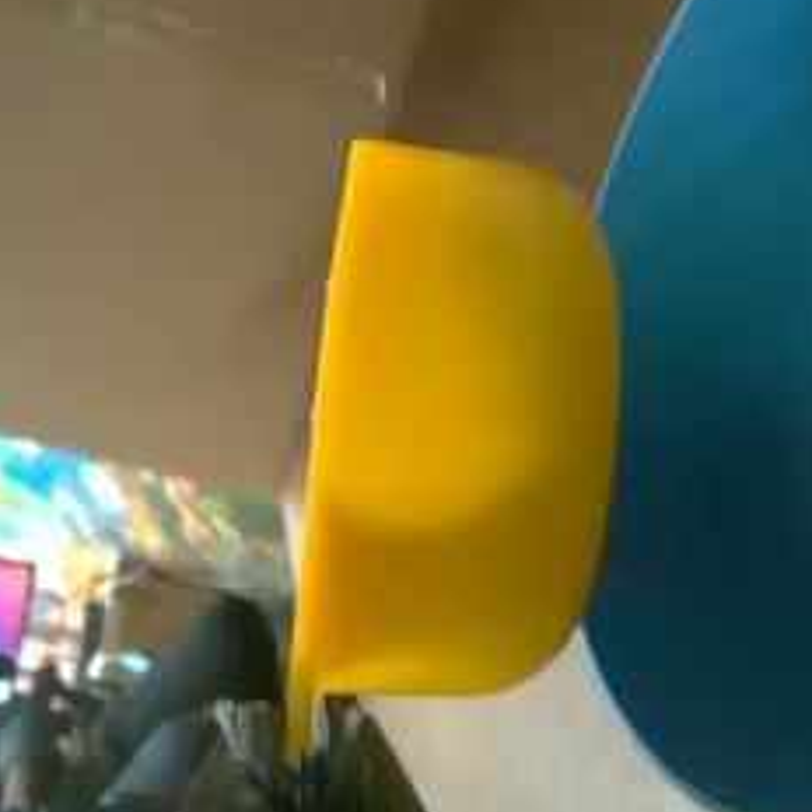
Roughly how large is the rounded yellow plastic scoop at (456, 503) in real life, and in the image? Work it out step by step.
Real span ~ 5.3 cm
Edges: (435, 692), (494, 163)
Apparent span = sqrt((494 - 435)**2 + (692 - 163)**2) = 532 px
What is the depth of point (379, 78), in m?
0.958
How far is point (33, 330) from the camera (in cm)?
101.5
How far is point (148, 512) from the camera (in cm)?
283.3
